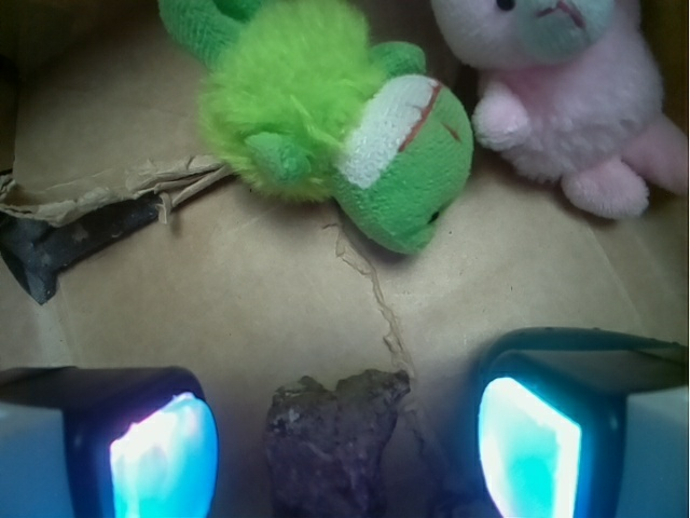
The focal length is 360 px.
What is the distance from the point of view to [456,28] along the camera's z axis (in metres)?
0.07

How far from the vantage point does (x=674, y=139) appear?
0.08 metres

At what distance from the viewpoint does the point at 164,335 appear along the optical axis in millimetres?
105

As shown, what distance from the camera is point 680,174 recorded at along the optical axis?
0.255ft

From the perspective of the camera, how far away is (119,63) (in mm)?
121

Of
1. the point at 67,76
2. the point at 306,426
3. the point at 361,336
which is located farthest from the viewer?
the point at 67,76

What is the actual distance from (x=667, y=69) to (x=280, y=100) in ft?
0.31

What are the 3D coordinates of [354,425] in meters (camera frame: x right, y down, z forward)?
(0.005, 0.033, 0.072)

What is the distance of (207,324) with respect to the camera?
0.341 ft

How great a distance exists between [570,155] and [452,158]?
0.113ft

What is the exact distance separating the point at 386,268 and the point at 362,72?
50 mm

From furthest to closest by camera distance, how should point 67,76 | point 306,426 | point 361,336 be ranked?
point 67,76 → point 361,336 → point 306,426

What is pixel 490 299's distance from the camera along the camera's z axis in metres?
0.10

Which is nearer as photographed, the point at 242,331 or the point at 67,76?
the point at 242,331

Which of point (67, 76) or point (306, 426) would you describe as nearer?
point (306, 426)

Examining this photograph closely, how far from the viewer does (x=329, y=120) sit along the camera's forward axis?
0.229 ft

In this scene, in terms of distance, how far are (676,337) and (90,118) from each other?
19.4cm

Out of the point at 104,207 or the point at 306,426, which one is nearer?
the point at 306,426

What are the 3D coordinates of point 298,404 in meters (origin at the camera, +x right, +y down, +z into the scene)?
(-0.006, 0.030, 0.075)

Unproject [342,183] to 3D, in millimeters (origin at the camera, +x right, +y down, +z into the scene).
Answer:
(3, -18, 79)

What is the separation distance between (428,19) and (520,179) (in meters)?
0.06

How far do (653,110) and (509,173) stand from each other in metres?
0.04

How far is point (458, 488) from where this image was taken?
90mm
